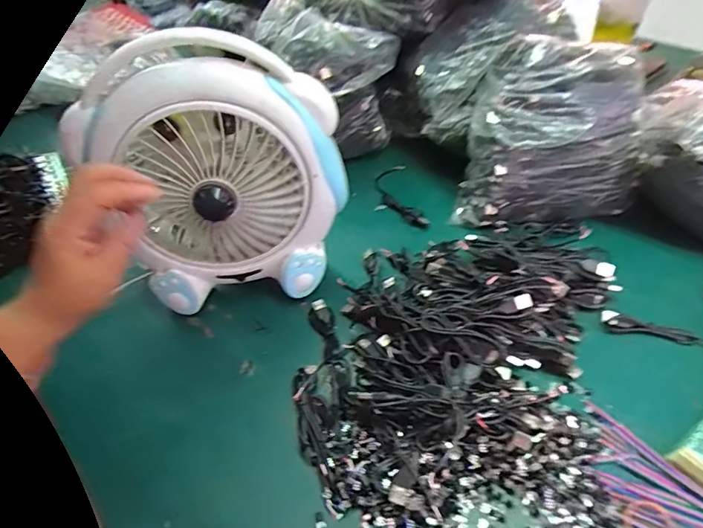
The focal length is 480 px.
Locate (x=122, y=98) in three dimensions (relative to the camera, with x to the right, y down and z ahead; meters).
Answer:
(-0.197, -0.143, 0.412)

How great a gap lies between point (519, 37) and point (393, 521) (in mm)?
537

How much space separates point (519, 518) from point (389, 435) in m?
0.12

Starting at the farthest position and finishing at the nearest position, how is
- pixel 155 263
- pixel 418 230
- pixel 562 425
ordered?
pixel 418 230, pixel 155 263, pixel 562 425

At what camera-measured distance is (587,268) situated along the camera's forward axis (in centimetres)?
49.8

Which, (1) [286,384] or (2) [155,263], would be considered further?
(2) [155,263]

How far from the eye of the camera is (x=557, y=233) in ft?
1.92

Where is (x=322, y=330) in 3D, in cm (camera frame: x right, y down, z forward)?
(-3.1, 7.1, 51.1)

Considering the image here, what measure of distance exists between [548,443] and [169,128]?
1.409 feet

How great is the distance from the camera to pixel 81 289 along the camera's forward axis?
332 mm

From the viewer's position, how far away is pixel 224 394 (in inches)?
18.38

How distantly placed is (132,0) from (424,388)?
4.647 feet

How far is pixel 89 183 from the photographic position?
1.112ft

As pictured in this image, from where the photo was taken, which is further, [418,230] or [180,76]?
[418,230]

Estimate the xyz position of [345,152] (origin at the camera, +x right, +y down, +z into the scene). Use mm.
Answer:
(-9, -168, 715)

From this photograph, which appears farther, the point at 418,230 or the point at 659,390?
the point at 418,230

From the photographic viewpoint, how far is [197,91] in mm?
414

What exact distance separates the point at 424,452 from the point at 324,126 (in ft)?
0.99

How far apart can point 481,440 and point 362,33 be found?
1.646 ft

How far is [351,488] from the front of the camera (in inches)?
15.48

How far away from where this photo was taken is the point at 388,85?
68.9cm

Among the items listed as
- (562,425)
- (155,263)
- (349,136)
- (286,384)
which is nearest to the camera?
(562,425)

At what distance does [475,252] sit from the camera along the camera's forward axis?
0.53 m
